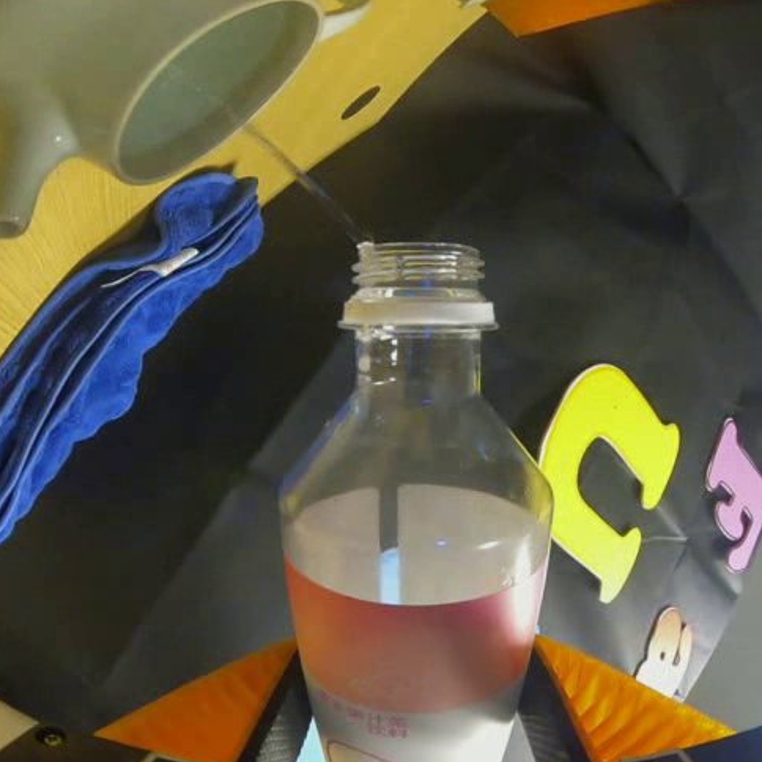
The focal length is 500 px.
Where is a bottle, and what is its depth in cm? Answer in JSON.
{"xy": [413, 507], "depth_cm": 8.7}
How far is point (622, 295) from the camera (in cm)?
63.5
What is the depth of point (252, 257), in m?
0.489
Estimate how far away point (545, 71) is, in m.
0.474
